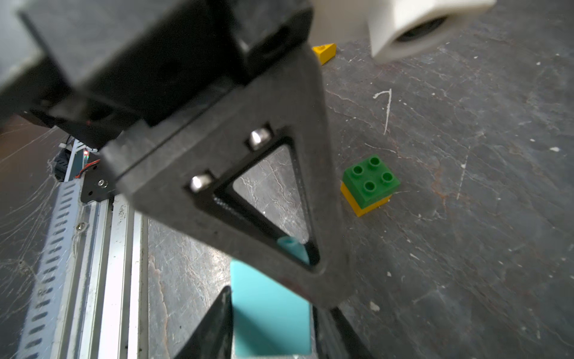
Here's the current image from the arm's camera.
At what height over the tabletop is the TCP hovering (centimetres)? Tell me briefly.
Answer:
To bring its tips level with the tabletop, the hand must descend 9.2 centimetres.
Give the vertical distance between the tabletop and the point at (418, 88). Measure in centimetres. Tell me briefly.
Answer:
Measured up from the tabletop, the point at (418, 88) is at 0.0 centimetres.
